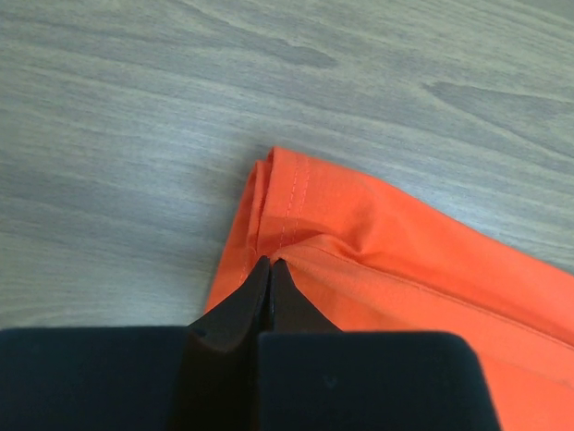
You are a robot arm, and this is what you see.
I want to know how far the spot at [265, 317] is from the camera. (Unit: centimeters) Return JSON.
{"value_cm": 9.4}
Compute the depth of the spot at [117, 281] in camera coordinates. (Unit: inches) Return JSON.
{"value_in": 7.1}
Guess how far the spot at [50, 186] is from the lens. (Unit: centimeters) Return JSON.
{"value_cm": 17.2}
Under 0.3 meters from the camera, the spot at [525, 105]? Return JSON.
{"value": true}
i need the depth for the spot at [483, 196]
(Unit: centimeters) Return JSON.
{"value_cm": 20.6}
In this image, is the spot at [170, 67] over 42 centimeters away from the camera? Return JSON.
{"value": false}
